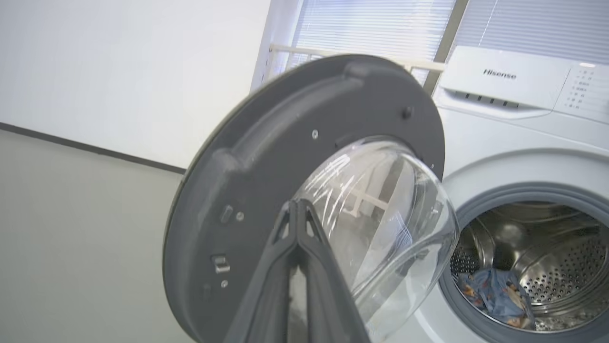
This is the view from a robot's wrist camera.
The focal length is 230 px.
**Question:** Is pixel 467,329 or pixel 485,231 the nearer one? Reply in plain English.
**Answer:** Pixel 467,329 is nearer the lens.

**Question:** For the log: distance between pixel 475,271 and pixel 514,162 (centimeters)? No need to be exact. Reply in plain English.
**Answer:** About 38 cm.

**Question:** Depth reading at pixel 514,162 (centimeters)? No need to be exact. Reply in plain English.
**Answer:** Looks like 39 cm.

**Question:** I need the actual distance from pixel 470,313 to pixel 446,295, not the on-screen one. (in centimeters) No need to be exact. Reply in plain English.
**Answer:** About 5 cm, straight-line.

**Question:** Of pixel 475,271 and pixel 470,313, which lies nearer to the camera? Reply in plain English.
**Answer:** That's pixel 470,313.

**Question:** Say how far pixel 517,254 is from pixel 485,231. (in centimeters) No need to be exact. Reply in plain English.
**Answer:** ~10 cm

**Question:** Would you say pixel 517,254 sits under 110 cm away from the camera? Return a boolean.
**Answer:** True

**Question:** How far is pixel 446,295 from me, looking through this camera (centimeters)? No need to be exact. Reply in plain English.
**Answer:** Roughly 47 cm from the viewpoint.

